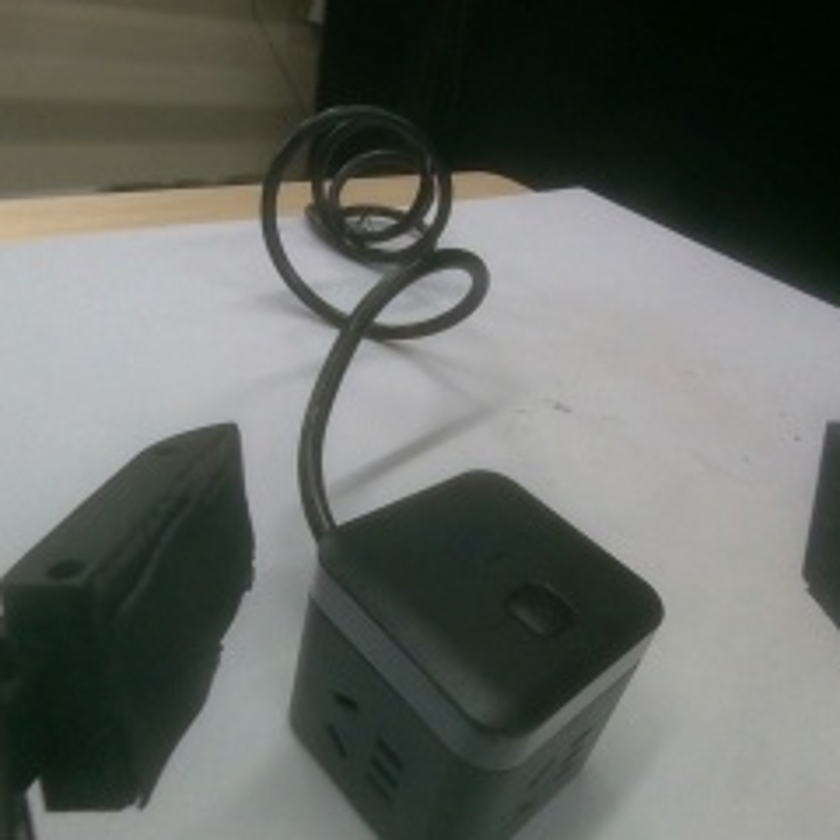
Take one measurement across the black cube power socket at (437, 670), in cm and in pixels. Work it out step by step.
True size: about 7.9 cm
Edges: (344, 794), (556, 515)
Size in pixels = sqrt((556 - 344)^2 + (794 - 515)^2) = 350 px
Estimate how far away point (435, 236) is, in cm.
42.6
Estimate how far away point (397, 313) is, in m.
0.385
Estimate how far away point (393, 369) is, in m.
0.338
